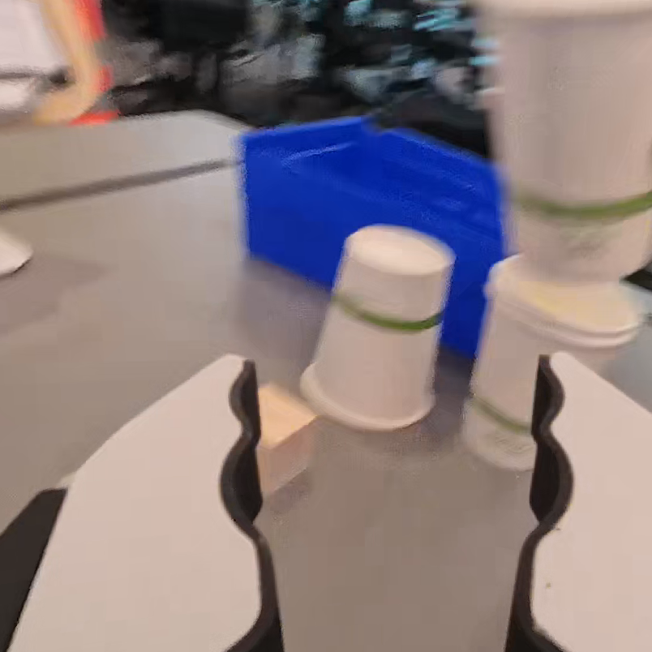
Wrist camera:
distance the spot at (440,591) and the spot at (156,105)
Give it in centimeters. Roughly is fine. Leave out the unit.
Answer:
346
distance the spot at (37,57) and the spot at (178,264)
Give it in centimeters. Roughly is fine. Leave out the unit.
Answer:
17
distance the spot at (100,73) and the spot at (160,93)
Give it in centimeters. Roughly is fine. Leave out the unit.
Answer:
65
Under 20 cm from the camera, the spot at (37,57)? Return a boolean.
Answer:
false
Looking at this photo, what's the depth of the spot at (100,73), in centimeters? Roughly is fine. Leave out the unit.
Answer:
394
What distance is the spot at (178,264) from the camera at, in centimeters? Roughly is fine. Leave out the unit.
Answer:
59
